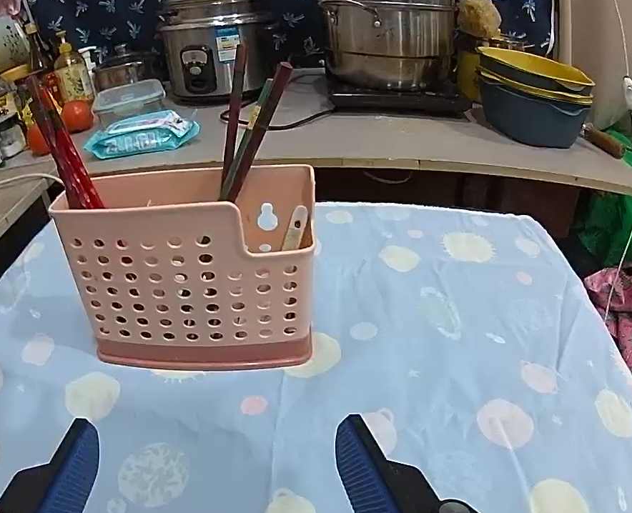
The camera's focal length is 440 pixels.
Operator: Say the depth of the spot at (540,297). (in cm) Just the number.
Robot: 43.1
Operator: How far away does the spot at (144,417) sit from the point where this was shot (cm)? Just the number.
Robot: 29.8
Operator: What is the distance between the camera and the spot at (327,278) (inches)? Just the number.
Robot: 17.4
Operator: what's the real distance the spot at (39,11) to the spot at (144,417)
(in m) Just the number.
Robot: 1.289
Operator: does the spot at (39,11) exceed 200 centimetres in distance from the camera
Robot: No
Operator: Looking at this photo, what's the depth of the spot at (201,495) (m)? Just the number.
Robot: 0.252
